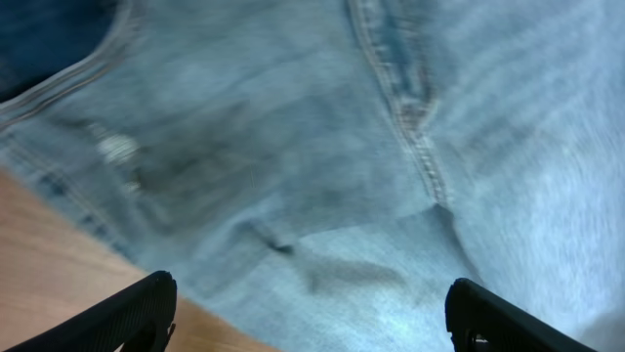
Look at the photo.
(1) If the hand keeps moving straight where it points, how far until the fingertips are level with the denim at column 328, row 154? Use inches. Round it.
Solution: Around 5 in forward.
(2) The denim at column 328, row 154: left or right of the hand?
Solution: Right.
